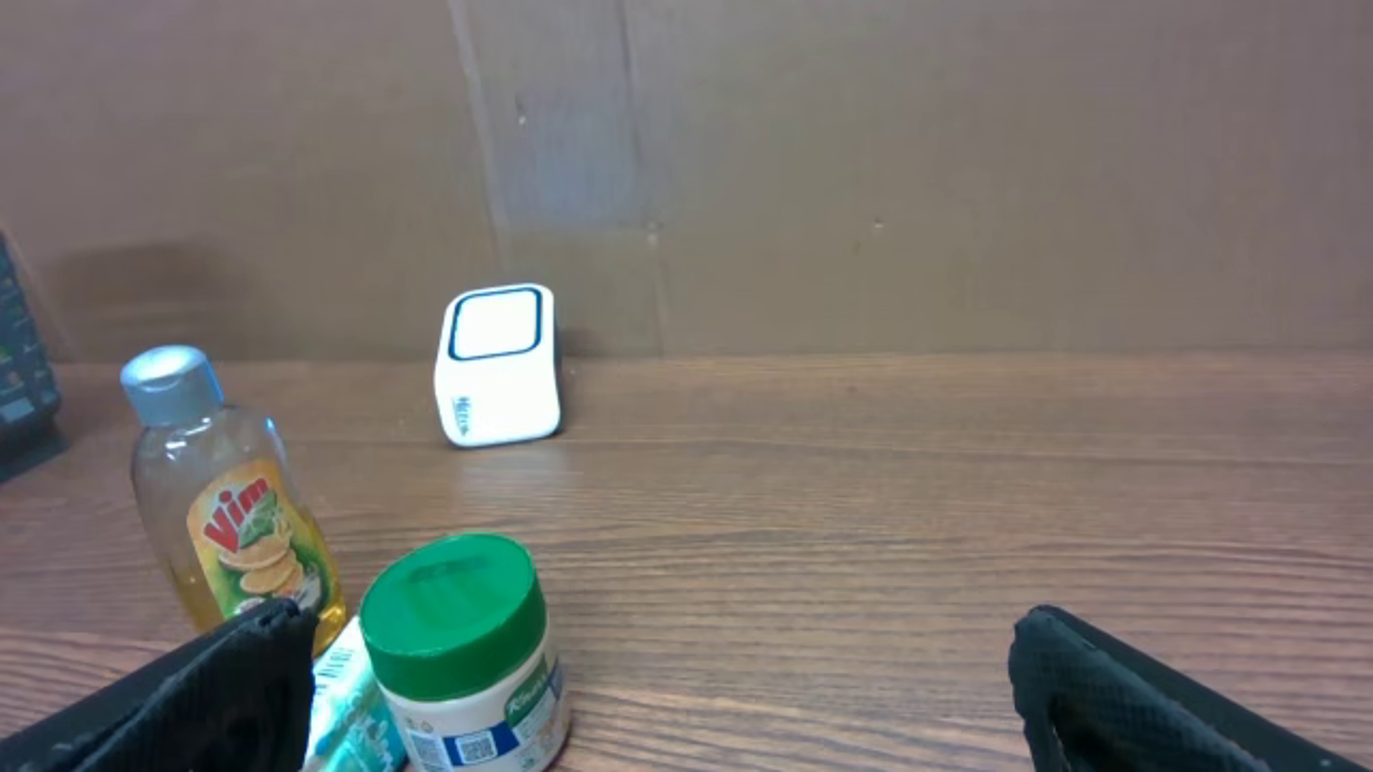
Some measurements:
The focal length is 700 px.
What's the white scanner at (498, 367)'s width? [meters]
0.094 meters
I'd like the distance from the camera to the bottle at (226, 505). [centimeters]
30.3 centimeters
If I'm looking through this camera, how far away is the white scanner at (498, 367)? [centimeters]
51.8 centimeters
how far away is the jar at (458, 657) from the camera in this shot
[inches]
9.4 inches
